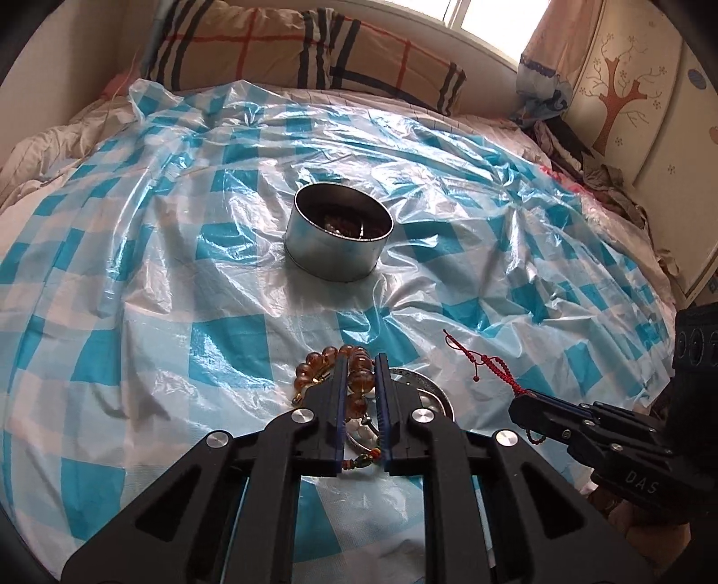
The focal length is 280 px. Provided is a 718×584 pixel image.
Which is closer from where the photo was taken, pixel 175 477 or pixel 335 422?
pixel 175 477

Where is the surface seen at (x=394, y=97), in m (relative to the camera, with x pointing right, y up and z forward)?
(0.138, 0.710, 0.823)

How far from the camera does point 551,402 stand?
0.118m

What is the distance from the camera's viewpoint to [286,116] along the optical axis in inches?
21.64

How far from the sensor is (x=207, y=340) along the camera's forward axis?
0.559 ft

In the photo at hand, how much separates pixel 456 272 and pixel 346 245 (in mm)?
128

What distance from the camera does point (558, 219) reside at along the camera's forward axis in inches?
18.67

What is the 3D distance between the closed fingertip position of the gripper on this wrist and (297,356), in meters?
0.069

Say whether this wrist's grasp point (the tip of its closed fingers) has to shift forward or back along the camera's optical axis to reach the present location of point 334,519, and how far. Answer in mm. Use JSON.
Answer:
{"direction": "back", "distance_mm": 36}

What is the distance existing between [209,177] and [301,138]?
22.5 cm

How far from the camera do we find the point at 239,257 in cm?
22.7

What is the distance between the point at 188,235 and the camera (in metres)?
0.218

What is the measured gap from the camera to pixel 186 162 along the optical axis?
0.333m

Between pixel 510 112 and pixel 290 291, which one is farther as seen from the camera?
pixel 510 112

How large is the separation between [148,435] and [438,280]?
0.282 m

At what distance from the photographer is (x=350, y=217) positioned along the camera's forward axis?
0.976 feet

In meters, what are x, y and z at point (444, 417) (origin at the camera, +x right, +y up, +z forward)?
(0.027, -0.039, 0.077)

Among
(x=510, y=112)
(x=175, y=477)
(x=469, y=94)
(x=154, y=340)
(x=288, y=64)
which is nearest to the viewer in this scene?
(x=175, y=477)

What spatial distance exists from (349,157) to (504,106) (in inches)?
49.57

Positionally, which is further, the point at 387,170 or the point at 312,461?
the point at 387,170

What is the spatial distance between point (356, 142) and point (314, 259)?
1.219ft

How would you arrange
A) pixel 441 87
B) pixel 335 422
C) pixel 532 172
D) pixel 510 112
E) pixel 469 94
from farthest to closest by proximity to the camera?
pixel 510 112 > pixel 469 94 > pixel 441 87 > pixel 532 172 > pixel 335 422

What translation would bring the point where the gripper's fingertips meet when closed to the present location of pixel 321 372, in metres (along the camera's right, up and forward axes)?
(-0.019, -0.010, 0.018)

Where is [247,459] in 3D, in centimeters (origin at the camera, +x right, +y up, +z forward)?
(-3.1, -4.8, 6.5)

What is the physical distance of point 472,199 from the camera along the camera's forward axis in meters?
0.409

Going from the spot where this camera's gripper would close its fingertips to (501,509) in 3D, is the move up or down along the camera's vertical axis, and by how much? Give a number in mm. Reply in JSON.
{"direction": "down", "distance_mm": 20}

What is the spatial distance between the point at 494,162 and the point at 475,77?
67.8cm
